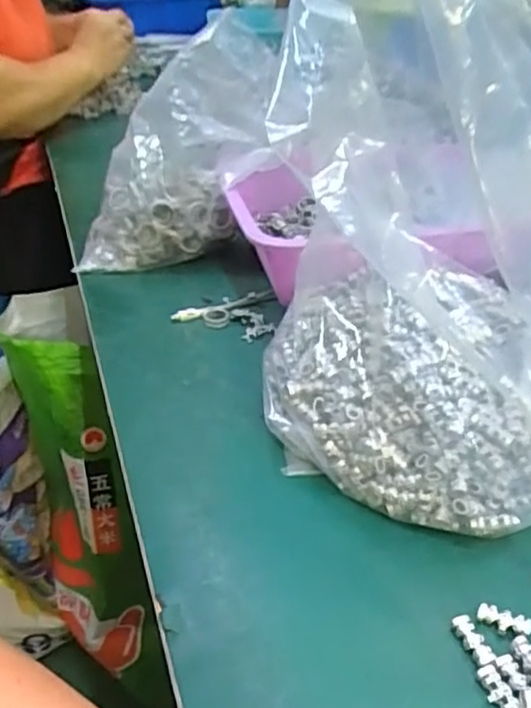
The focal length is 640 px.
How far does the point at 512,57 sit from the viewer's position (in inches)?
17.39

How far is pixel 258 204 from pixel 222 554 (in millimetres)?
414

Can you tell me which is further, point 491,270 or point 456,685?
point 491,270

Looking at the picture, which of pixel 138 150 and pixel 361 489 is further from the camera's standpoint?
pixel 138 150

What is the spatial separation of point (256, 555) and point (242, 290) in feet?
1.02

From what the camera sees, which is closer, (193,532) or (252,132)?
(193,532)

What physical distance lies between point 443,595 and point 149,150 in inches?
19.75

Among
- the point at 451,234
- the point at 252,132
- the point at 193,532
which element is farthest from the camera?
the point at 252,132

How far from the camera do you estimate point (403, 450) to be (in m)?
0.40

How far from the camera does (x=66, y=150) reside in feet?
3.26

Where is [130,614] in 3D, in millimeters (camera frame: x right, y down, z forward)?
(-188, 362, 864)

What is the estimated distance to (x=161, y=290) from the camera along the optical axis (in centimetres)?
64.5

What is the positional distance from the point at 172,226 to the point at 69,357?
181mm

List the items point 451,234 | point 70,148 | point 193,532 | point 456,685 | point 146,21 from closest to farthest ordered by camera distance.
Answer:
1. point 456,685
2. point 193,532
3. point 451,234
4. point 70,148
5. point 146,21

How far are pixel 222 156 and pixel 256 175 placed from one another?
0.116 feet

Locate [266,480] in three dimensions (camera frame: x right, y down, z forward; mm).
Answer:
(1, 86, 427)

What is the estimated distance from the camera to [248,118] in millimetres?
621

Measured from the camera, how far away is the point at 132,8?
1.49 m

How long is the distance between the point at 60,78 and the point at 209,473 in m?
0.77

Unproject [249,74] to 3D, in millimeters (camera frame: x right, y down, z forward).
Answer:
(-11, -248, 649)

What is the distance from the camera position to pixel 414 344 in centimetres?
43.9

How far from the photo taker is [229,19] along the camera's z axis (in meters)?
0.62

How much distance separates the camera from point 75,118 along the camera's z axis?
3.520ft
